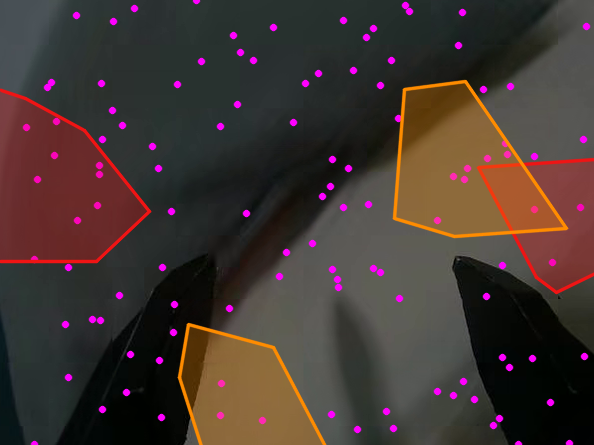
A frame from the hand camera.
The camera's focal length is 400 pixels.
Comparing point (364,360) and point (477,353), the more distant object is point (364,360).
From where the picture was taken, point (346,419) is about 6.3 inches away.
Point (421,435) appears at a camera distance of 5.7 inches.
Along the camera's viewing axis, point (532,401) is 3.0 inches out.
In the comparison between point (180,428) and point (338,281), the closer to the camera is point (180,428).
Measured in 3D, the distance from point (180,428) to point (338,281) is 4.7 inches.
